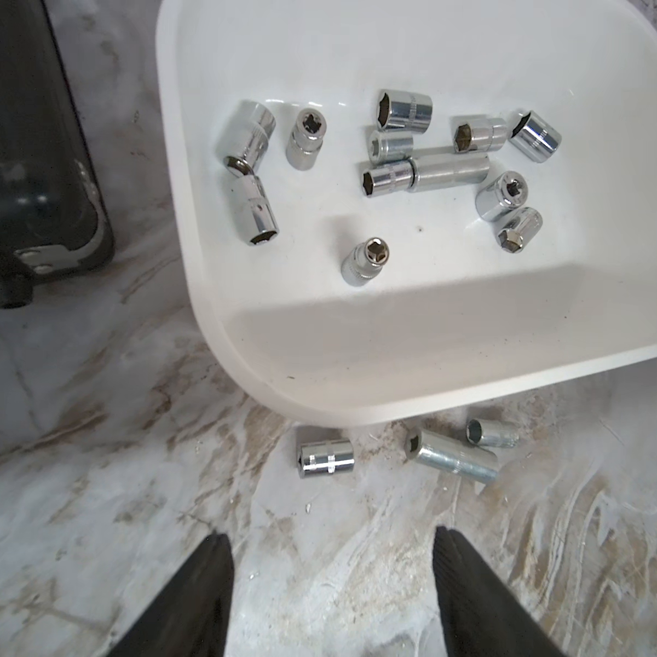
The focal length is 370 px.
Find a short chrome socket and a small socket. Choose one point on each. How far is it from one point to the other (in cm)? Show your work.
Short chrome socket: pixel (404, 108), depth ≈ 19.2 cm
Small socket: pixel (521, 229), depth ≈ 20.8 cm
Gap across the image ≈ 8.8 cm
Depth gap = 20.8 − 19.2 = 1.6 cm
Straight-line distance = √(gap across the image² + depth gap²) = √(8.8² + 1.6²) = 8.9 cm
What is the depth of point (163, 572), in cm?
15.7
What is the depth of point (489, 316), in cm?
21.2
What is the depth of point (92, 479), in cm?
15.3
